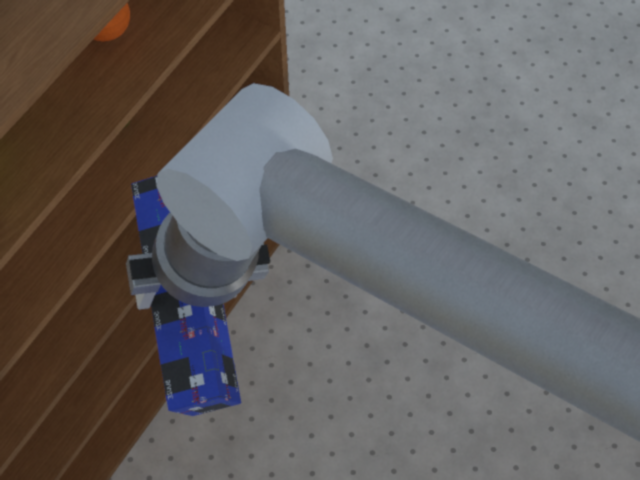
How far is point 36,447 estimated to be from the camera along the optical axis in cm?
157.0

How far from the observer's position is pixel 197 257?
2.501 ft

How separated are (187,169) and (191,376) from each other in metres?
0.259

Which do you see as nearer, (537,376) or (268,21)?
(537,376)

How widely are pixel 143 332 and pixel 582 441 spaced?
0.659 meters

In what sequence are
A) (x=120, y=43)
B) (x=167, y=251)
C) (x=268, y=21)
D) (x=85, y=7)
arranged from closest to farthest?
(x=167, y=251) < (x=85, y=7) < (x=120, y=43) < (x=268, y=21)

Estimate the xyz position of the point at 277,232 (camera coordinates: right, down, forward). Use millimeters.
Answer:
(-24, -4, 669)

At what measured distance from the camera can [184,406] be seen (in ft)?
2.869

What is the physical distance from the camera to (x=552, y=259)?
1.913m

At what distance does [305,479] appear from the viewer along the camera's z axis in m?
1.714

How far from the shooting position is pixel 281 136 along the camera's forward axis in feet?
2.221

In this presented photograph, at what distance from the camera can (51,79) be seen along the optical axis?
44.58 inches

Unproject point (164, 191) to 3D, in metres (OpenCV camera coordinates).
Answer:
(-0.091, -0.028, 0.695)

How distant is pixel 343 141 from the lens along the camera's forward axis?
2.050m

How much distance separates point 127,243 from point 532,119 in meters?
0.833

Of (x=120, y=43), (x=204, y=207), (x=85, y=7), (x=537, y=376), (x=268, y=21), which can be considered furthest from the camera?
(x=268, y=21)

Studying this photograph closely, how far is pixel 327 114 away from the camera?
2083mm

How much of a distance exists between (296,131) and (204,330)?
25.1cm

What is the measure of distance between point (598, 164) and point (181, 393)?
1.298 metres

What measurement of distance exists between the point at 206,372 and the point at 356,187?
10.79 inches

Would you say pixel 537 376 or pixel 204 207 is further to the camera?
pixel 204 207

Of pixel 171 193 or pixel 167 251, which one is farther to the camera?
pixel 167 251

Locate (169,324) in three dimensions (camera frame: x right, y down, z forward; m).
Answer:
(-0.113, 0.064, 0.893)
